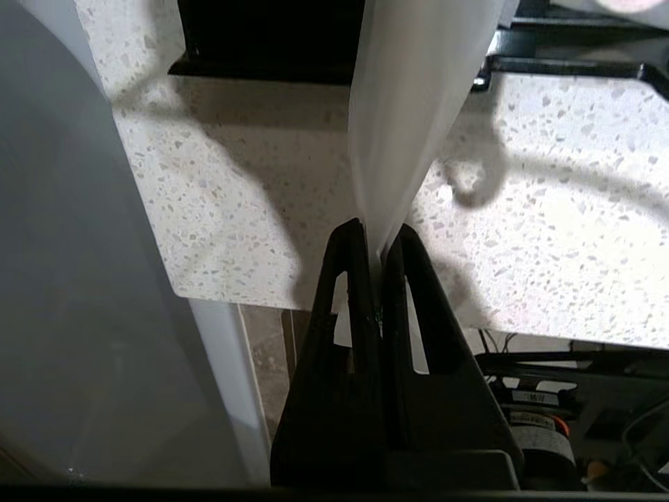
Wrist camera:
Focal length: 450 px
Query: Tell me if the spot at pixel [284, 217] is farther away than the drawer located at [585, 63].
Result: yes
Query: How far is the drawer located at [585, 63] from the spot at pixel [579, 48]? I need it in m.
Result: A string stretched from the drawer located at [585, 63] to the spot at pixel [579, 48] would measure 0.008 m.
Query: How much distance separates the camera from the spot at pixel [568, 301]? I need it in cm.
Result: Along the camera's viewing axis, the spot at pixel [568, 301] is 23.6 cm out.
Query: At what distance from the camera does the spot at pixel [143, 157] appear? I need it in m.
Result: The distance between the lens and the spot at pixel [143, 157] is 0.214 m.
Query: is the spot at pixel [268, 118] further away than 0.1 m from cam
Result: yes
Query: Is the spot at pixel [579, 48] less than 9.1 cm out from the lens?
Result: no
